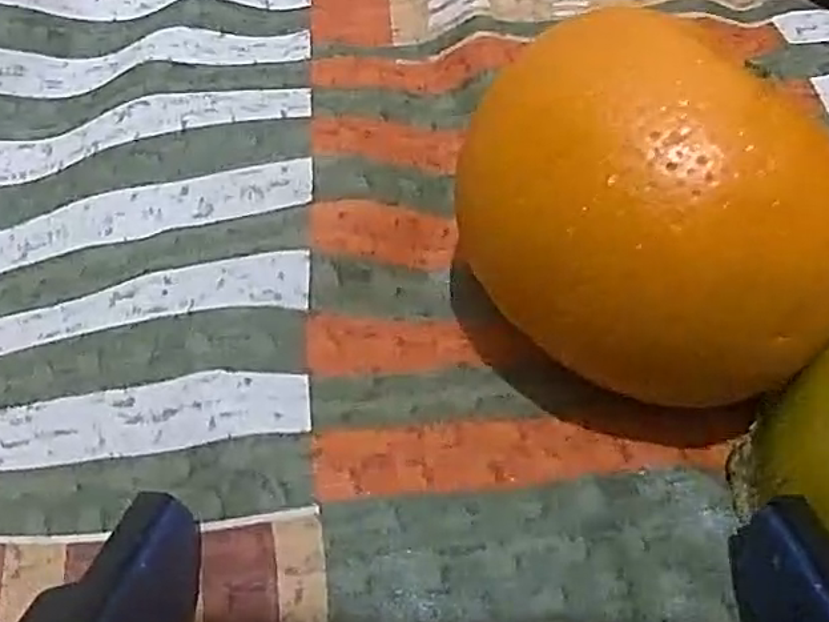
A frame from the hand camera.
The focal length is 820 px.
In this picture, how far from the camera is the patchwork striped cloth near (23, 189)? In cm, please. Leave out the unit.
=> 16.0
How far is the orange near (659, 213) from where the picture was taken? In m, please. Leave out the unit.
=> 0.103
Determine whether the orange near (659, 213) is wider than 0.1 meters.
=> no
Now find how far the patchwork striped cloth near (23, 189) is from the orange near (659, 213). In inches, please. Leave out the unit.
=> 5.4
